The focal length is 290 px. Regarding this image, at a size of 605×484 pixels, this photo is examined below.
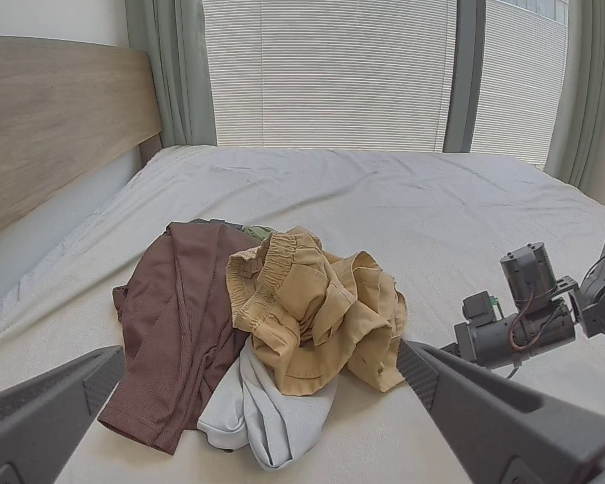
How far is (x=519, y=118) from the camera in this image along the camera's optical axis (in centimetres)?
145.9

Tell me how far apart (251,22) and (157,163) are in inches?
31.72

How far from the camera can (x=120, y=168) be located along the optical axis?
0.946 metres

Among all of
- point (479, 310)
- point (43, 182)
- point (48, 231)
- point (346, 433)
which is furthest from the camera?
point (48, 231)

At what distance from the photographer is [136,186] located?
82.4 centimetres

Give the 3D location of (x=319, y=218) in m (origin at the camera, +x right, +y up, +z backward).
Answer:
(0.044, 0.058, -0.737)

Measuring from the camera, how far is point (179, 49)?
3.325ft

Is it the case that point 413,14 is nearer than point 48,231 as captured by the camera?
No

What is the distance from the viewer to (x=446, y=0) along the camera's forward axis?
1.170m

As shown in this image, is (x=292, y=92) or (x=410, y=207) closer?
(x=410, y=207)

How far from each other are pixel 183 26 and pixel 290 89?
1.914ft

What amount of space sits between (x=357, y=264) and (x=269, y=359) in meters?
0.188

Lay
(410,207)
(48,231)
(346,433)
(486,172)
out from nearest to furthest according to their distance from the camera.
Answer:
(346,433) → (48,231) → (410,207) → (486,172)

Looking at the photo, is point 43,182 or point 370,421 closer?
point 370,421

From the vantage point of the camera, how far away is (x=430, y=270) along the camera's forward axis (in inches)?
22.86

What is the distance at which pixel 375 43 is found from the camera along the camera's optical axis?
4.081 ft

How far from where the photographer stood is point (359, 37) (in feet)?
4.004

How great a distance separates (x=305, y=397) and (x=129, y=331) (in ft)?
0.810

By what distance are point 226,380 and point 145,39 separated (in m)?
1.382

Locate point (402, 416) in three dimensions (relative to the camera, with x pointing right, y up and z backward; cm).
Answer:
(12.5, -21.2, -32.8)

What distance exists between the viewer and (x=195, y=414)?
29.4cm

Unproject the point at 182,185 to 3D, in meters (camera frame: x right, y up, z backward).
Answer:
(-0.380, 0.177, -0.862)

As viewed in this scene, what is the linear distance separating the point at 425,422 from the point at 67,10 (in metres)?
1.251
